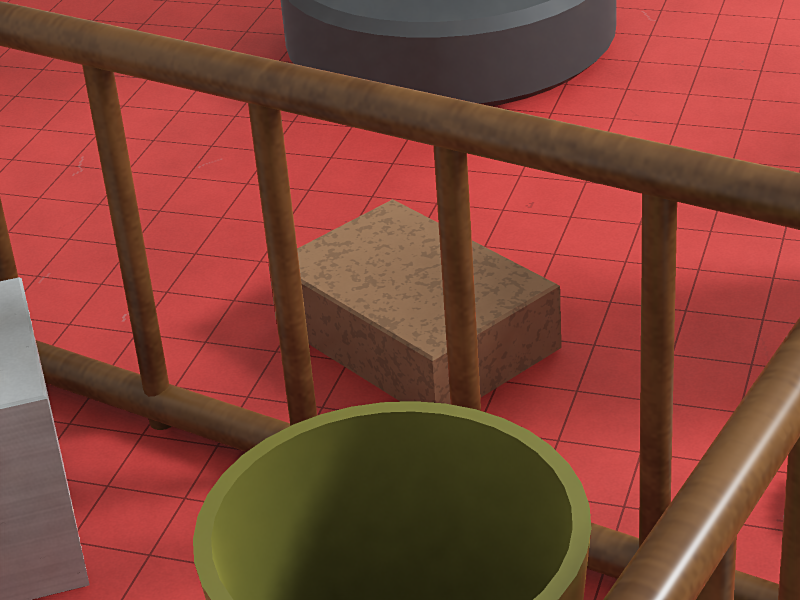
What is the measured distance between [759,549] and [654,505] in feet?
0.143

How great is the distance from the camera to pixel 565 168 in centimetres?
36.4

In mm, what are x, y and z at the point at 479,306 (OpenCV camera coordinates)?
(22, 2, 487)

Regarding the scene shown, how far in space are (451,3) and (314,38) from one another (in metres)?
0.052

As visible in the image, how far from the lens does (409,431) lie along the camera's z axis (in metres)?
0.315

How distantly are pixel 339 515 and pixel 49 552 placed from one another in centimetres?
13.1

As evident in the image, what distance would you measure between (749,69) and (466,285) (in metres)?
0.278

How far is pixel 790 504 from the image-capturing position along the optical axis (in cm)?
32.1

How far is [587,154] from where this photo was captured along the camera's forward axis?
360 mm

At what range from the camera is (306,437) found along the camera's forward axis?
311 mm

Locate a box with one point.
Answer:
(401, 306)

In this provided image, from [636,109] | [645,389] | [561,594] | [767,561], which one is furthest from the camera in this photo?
[636,109]

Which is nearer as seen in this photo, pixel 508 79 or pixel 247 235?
pixel 247 235

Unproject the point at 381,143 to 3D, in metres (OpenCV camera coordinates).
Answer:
(-0.006, -0.055, 0.615)

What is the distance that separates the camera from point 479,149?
0.373m

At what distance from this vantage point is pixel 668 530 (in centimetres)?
26.0

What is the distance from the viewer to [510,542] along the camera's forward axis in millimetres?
317

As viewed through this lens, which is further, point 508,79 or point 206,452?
point 508,79
